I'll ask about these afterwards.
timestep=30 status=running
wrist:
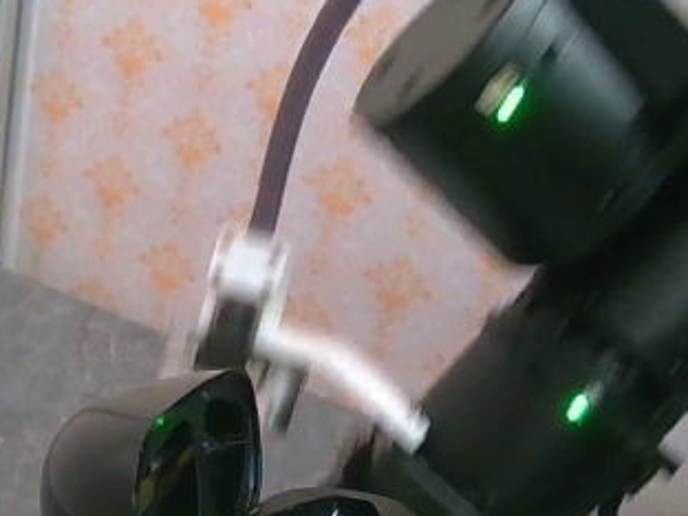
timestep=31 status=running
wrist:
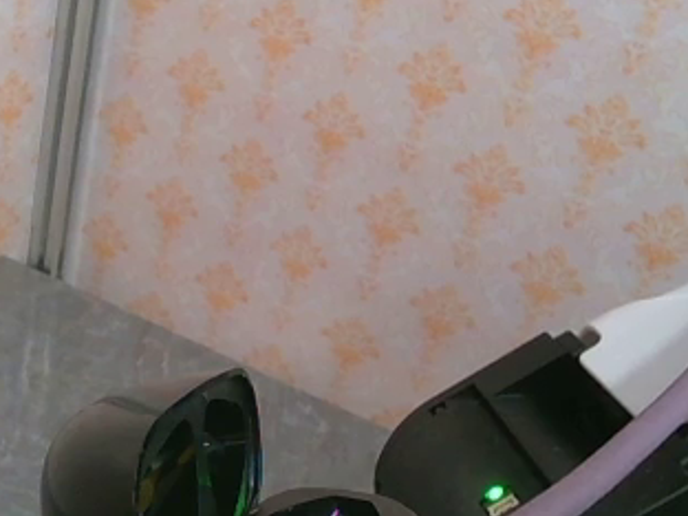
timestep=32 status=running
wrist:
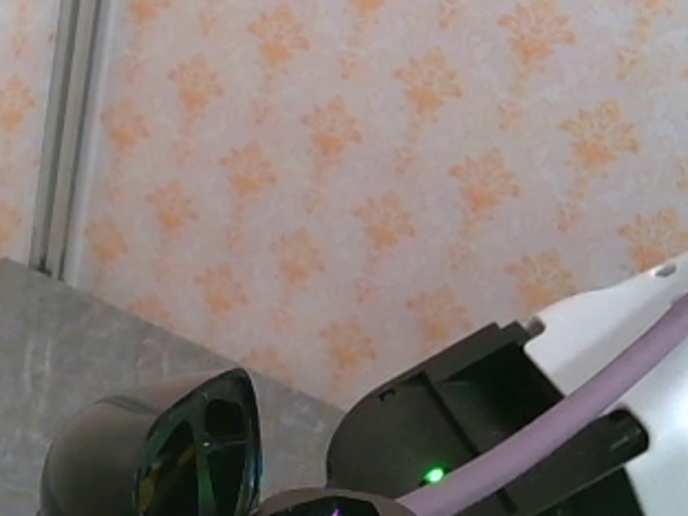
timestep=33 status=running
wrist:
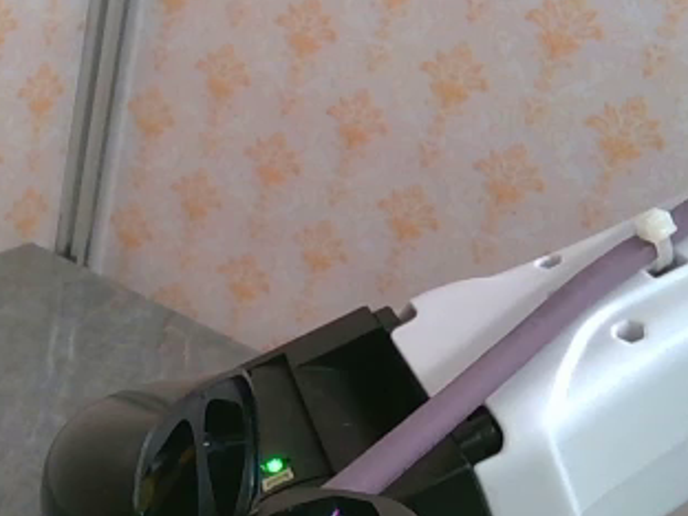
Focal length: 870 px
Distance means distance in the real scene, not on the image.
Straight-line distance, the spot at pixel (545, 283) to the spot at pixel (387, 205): 0.588 metres.
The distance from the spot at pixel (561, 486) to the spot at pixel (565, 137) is 0.571 metres.
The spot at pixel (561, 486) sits 0.172 metres from the camera.
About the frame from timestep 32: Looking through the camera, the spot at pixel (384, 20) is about 0.734 metres away.
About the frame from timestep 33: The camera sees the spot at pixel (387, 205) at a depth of 0.786 metres.
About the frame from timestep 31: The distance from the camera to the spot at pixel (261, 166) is 0.800 metres.
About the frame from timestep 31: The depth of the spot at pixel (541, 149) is 0.704 metres.
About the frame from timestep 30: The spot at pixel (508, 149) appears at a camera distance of 0.204 metres.
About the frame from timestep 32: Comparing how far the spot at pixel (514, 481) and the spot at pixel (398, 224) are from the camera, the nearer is the spot at pixel (514, 481).
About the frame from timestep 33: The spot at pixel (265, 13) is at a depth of 0.794 metres.
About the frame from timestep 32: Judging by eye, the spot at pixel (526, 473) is 0.192 metres from the camera.
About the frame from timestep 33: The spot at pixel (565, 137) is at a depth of 0.710 metres.
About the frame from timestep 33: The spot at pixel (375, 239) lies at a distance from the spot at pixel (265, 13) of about 0.225 metres.
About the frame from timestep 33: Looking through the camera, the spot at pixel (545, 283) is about 0.200 metres away.
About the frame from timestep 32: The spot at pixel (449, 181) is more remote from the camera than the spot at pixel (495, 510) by 0.557 metres.
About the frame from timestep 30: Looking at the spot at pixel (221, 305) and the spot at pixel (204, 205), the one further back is the spot at pixel (204, 205).
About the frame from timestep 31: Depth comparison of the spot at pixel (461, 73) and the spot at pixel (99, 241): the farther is the spot at pixel (99, 241).
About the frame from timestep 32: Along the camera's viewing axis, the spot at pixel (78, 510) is 0.077 metres out.
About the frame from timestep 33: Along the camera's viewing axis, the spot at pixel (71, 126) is 0.873 metres out.
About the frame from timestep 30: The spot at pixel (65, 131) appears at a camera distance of 0.806 metres.
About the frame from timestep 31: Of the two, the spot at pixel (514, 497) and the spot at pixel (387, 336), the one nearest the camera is the spot at pixel (514, 497).
